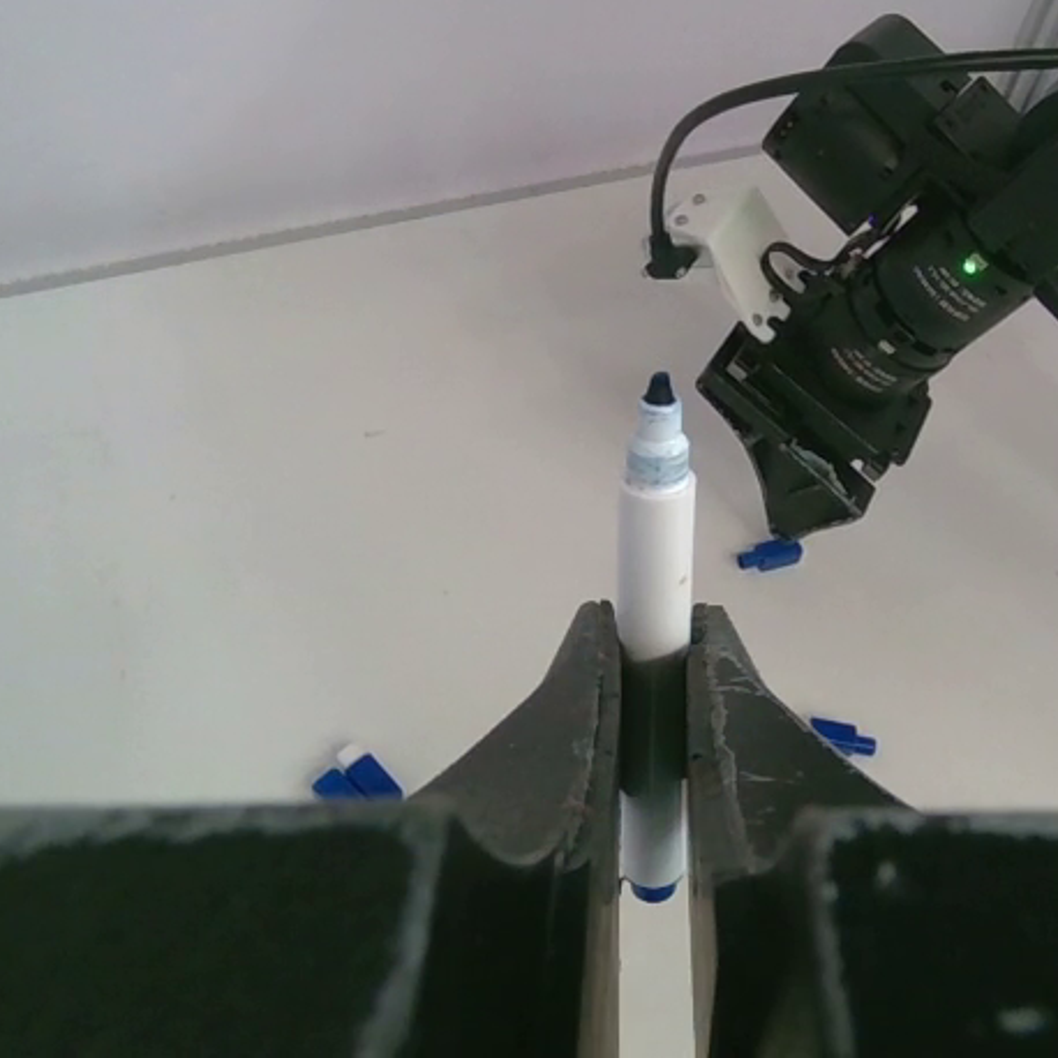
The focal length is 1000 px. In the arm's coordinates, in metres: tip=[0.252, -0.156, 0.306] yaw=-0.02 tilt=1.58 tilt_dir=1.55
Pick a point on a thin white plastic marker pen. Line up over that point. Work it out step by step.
Thin white plastic marker pen: pixel (654, 504)
Going straight down, the gripper lands at: (542, 1056)
Offset right in the picture ≈ -0.006 m, after correcting for the viewing angle (in raw pixels, the point is right of the landing spot)
Offset up in the picture ≈ -0.007 m, after correcting for the viewing angle (in raw pixels, the point is above the landing spot)
Picture right, in the arm's axes = (cos(yaw), sin(yaw)) = (cos(-0.02), sin(-0.02)) = (1.000, -0.020)
Picture up, in the arm's axes = (-sin(yaw), cos(yaw)) = (0.020, 1.000)
Move = offset right · picture right + offset up · picture up = -0.006 · (1.000, -0.020) + (-0.007) · (0.020, 1.000) = (-0.006, -0.007) m
Goal = tip + move = (0.252, -0.156) + (-0.006, -0.007) = (0.246, -0.163) m
Length of the move = √((-0.006)² + (-0.007)²) = 0.009 m
Already lined up (within 0.02 m)? 0.009 < 0.02, so yes
